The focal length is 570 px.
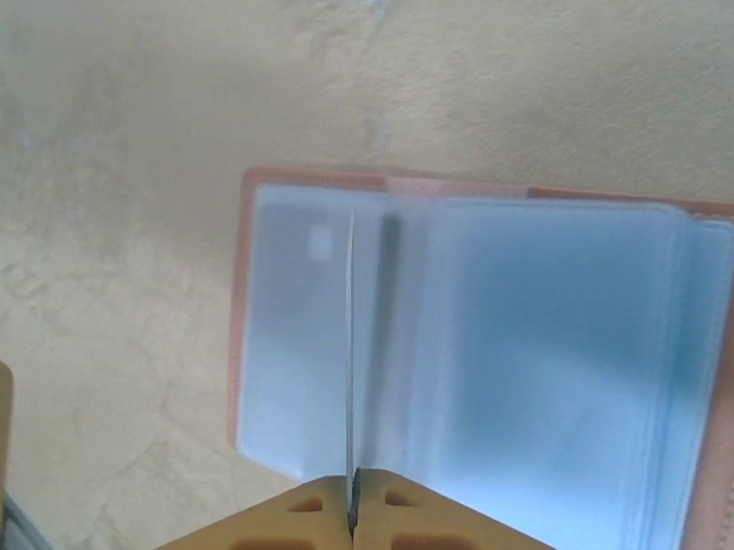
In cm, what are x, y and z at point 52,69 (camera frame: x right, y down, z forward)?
(-15.4, -10.1, 27.5)

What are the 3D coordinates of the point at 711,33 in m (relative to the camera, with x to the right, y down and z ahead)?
(0.074, -0.051, 0.124)

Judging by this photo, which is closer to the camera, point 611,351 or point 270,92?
point 611,351

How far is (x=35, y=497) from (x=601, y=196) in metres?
0.34

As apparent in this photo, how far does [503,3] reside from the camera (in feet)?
0.49

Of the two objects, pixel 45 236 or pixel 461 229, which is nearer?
pixel 461 229

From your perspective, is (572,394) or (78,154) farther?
(78,154)

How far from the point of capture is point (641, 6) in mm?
131

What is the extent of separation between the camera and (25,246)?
0.30m

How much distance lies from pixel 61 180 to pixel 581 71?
0.807 ft

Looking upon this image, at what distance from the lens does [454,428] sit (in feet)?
0.50

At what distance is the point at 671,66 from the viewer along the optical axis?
0.13m

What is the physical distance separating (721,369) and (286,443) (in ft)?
0.42

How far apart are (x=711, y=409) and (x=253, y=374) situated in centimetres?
13.6

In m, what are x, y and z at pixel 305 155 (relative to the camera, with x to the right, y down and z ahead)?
(-0.021, -0.039, 0.189)

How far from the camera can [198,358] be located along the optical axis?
226 millimetres

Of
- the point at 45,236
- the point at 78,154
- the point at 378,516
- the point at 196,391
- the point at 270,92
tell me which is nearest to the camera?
the point at 378,516

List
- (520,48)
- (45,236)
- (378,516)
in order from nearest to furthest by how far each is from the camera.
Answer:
1. (378,516)
2. (520,48)
3. (45,236)

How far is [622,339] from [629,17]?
2.90 inches

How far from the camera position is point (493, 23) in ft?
0.49

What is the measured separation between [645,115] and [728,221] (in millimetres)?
30

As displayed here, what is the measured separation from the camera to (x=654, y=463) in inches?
4.89

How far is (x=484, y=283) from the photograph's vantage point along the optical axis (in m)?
0.15
